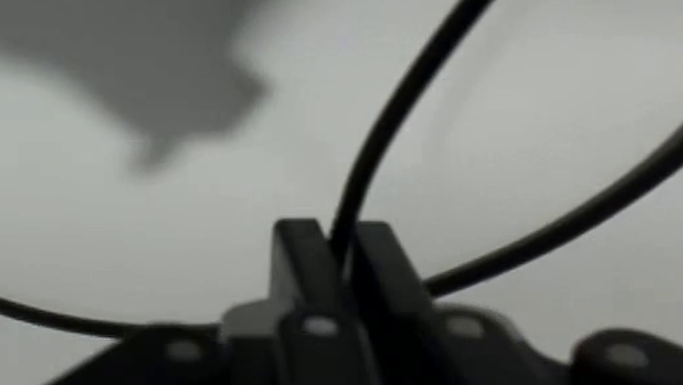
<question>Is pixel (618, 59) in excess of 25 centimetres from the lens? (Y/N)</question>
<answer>N.</answer>
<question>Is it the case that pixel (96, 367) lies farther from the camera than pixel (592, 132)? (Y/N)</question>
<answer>N.</answer>
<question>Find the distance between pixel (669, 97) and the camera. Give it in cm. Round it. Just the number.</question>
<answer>20</answer>
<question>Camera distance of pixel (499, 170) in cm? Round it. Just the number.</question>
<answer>22</answer>
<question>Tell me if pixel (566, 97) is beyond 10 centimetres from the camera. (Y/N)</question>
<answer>Y.</answer>
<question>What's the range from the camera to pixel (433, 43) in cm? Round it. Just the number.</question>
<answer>18</answer>
